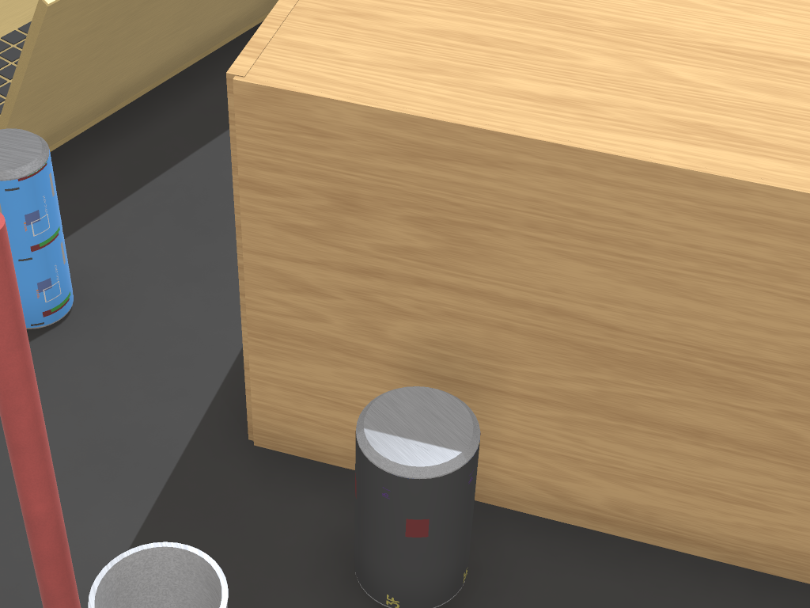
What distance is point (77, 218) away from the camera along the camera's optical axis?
1.084 m

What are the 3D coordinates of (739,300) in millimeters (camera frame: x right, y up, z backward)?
(169, 2, -735)

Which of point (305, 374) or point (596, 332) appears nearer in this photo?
point (596, 332)

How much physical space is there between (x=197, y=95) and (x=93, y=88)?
0.392 ft

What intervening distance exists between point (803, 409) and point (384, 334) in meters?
0.231

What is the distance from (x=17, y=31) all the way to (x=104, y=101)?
0.511 ft

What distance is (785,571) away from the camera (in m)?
0.853

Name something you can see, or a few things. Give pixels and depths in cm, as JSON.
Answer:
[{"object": "can", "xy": [34, 227], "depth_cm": 93.7}]

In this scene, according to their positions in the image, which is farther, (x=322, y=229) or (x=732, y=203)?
(x=322, y=229)

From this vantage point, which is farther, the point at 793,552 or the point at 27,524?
the point at 793,552

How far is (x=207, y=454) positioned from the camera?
0.915m

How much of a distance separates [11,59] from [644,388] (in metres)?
0.671

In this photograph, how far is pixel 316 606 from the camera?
2.728 ft

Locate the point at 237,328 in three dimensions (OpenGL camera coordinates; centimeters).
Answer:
(-11.5, -1.7, -100.2)

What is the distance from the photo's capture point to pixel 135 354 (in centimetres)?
98.0

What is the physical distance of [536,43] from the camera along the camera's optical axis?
0.774 metres

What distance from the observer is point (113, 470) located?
0.903 m

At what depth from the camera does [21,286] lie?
96.4 centimetres
